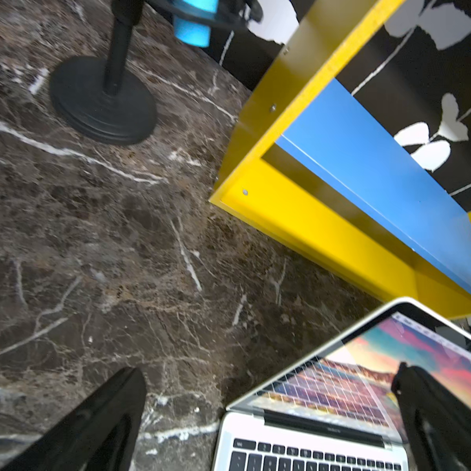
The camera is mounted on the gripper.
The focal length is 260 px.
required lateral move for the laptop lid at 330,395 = right
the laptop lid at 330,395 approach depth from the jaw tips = 3.7 in
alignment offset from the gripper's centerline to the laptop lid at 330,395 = 2.3 in to the right, 6.2 in down
